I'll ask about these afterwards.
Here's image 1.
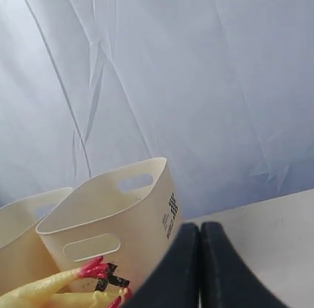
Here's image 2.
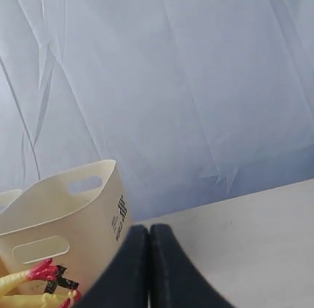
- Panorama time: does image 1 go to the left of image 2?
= yes
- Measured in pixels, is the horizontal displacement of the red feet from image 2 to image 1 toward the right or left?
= right
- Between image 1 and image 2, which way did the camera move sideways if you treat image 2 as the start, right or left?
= left
